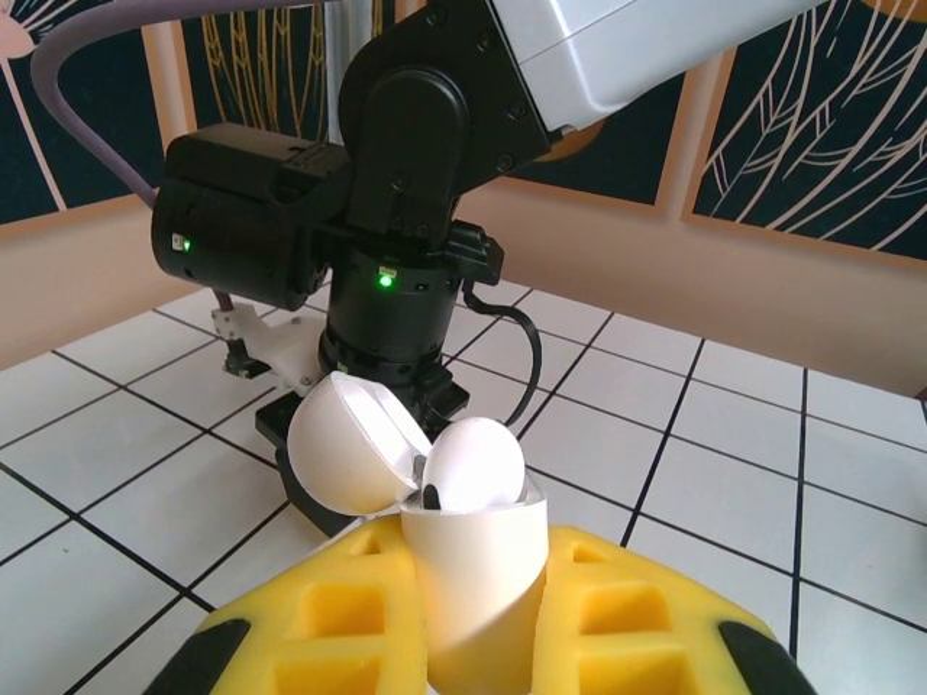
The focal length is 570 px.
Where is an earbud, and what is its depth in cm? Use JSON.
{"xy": [474, 466], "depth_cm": 8.2}
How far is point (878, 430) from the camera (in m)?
0.488
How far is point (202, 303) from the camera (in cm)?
60.0
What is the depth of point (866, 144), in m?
0.531
